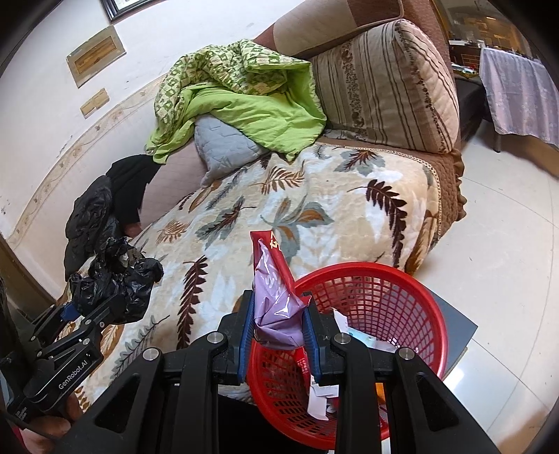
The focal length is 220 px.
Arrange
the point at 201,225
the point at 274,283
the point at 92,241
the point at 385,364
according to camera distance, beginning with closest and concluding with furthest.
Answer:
1. the point at 385,364
2. the point at 274,283
3. the point at 201,225
4. the point at 92,241

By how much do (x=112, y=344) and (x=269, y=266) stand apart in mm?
441

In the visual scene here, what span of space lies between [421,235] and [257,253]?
1.223 feet

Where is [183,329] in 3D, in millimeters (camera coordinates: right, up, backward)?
(-143, -136, -291)

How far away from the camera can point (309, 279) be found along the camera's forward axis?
0.26 metres

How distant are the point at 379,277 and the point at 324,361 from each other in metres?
0.20

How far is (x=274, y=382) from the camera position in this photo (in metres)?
0.20

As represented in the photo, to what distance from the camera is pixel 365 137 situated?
516 millimetres

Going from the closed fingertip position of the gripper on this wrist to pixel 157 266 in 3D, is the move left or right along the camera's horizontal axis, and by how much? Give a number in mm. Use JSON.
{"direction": "left", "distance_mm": 114}

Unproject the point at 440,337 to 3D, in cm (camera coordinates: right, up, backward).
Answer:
(15.7, -9.1, -14.4)

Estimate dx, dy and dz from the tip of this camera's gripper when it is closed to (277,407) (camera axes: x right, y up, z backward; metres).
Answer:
(0.000, -0.132, -0.040)

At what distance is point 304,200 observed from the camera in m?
0.40

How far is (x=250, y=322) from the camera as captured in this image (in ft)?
0.31

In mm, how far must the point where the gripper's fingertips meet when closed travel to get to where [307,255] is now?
187

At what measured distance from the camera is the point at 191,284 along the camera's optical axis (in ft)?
1.18

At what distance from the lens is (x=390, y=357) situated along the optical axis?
0.214ft

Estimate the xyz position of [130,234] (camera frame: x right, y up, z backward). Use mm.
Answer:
(-632, 29, -782)

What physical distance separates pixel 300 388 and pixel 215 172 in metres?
0.70

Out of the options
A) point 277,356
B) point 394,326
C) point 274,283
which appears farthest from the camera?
point 394,326

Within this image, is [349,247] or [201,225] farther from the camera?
[201,225]

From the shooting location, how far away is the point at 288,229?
1.192 feet

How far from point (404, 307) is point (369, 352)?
0.20 m

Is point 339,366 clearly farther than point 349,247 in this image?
No

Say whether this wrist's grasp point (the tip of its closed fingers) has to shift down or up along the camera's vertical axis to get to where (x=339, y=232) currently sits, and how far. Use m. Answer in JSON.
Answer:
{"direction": "up", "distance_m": 0.050}

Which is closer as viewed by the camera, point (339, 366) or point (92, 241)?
point (339, 366)

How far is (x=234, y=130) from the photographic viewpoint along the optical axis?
0.71 m

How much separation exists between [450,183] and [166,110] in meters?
1.00
